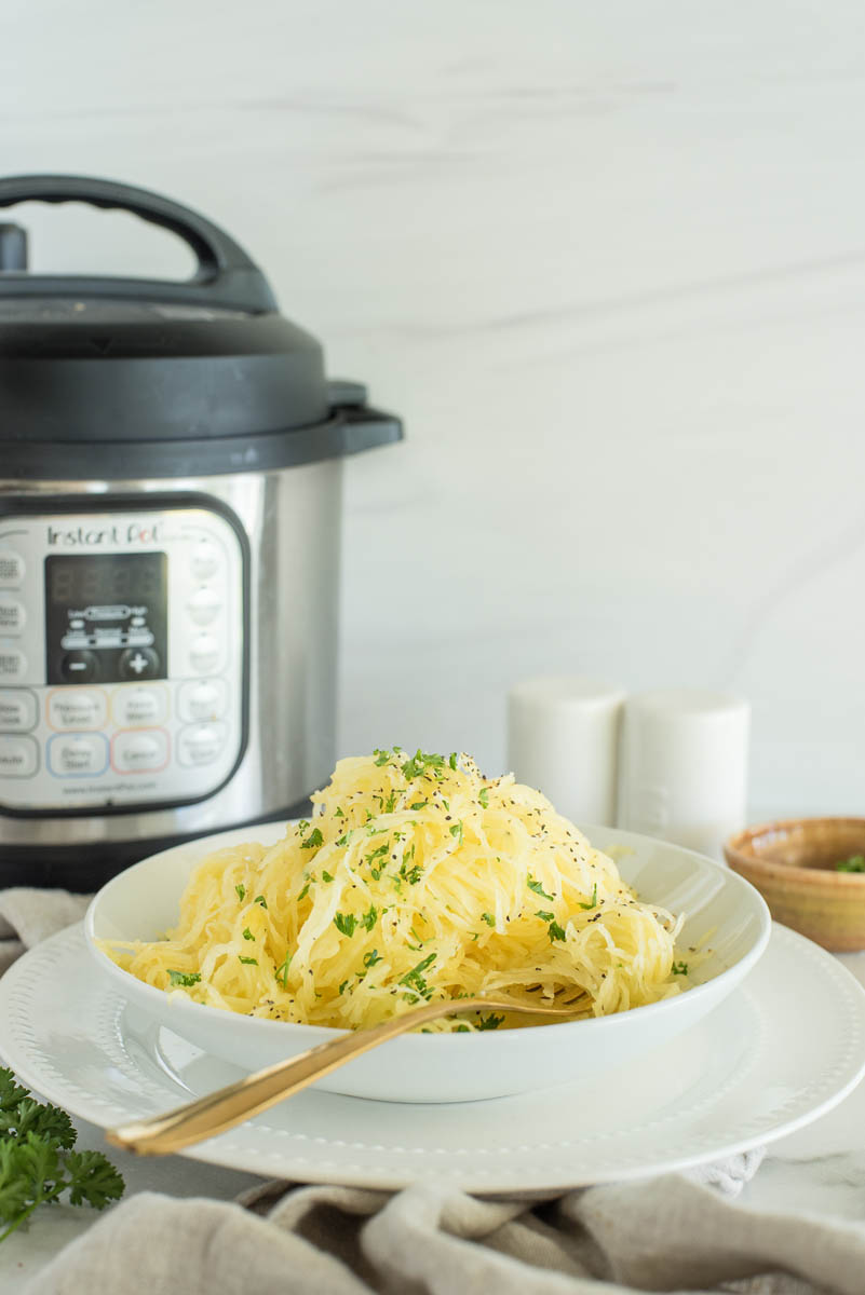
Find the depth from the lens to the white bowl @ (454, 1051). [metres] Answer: 0.672 m
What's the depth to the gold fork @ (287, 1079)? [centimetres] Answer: 65.2 cm
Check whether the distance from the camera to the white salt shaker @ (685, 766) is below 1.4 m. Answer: yes
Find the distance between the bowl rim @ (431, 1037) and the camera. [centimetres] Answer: 67.0 cm
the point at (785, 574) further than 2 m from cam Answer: no
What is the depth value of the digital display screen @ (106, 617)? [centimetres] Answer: 91.2 cm
